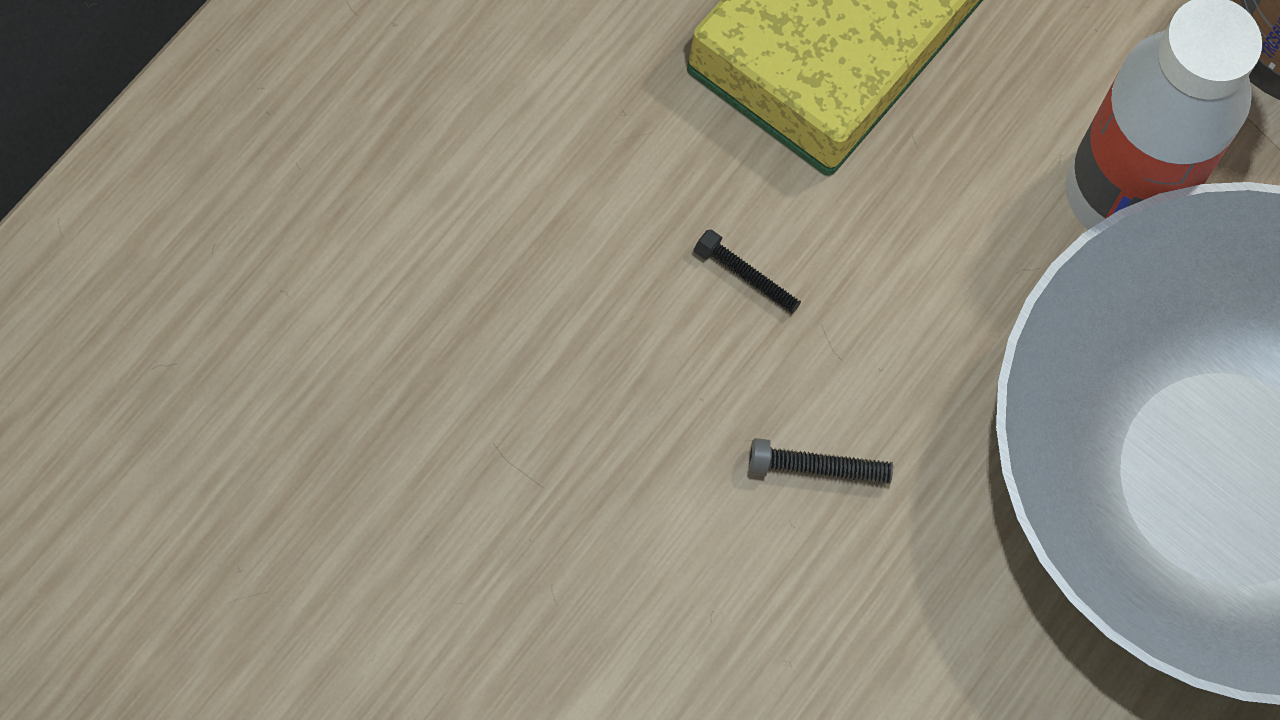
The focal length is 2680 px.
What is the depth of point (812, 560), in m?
0.899
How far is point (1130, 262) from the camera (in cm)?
91.3
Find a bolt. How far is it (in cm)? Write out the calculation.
Pixel: (815, 463)
Edge pixels: (750, 455), (892, 473)
Span in the image = √((892 − 750)² + (473 − 455)²) = 143 px
Actual span ≈ 4.9 cm
Distance from the camera = focal length × actual span ÷ span in the image = 2680 × 4.9 ÷ 143 = 91.8 cm
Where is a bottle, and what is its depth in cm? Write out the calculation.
Pixel: (1167, 111)
Edge pixels: (1110, 88), (1225, 151)
Span in the image = √((1225 − 1110)² + (151 − 88)²) = 131 px
Actual span ≈ 4.3 cm
Distance from the camera = focal length × actual span ÷ span in the image = 2680 × 4.3 ÷ 131 = 88.0 cm
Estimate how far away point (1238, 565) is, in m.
0.906
